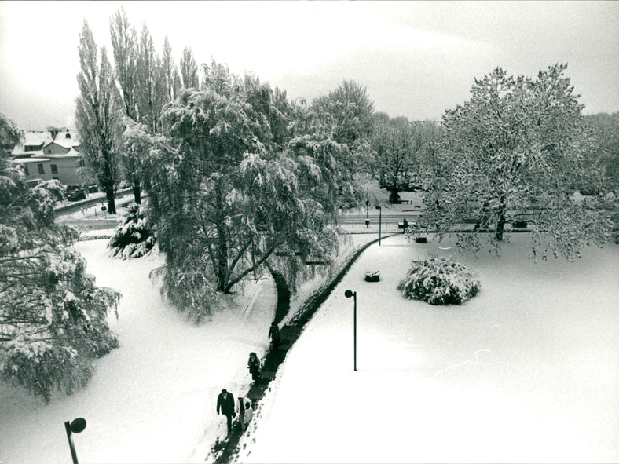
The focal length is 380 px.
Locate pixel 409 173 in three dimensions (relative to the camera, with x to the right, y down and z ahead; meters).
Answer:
(11.84, -6.86, 44.89)

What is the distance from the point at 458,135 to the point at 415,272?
9423mm

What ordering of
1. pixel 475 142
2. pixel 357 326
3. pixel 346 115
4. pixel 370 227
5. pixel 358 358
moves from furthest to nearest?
pixel 346 115
pixel 370 227
pixel 475 142
pixel 357 326
pixel 358 358

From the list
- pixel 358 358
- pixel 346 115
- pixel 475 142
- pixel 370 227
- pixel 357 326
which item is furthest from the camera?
pixel 346 115

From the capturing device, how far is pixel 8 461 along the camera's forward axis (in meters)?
8.73

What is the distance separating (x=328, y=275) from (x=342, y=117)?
79.2ft

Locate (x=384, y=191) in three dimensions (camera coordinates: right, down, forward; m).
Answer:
(9.15, -4.98, 46.34)

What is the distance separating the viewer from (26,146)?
10.2 meters

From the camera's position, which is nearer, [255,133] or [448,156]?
[255,133]

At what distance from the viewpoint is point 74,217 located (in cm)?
3465

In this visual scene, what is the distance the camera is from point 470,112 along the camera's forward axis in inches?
824

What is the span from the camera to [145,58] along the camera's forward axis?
30728mm

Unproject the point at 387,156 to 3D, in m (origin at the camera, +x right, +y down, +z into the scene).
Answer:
(8.74, -8.43, 42.50)

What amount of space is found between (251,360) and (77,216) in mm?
31413

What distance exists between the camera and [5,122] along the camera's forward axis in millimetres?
8300

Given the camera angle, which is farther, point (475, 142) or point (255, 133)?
point (475, 142)

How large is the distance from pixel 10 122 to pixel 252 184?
7716 mm

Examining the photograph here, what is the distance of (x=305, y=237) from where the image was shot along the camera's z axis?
16.2 meters

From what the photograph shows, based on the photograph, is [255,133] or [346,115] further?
[346,115]

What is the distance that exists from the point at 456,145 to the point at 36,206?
20.5 meters

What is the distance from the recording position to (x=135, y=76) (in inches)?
1204

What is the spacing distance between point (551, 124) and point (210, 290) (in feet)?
62.4

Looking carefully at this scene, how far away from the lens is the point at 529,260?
67.6 ft
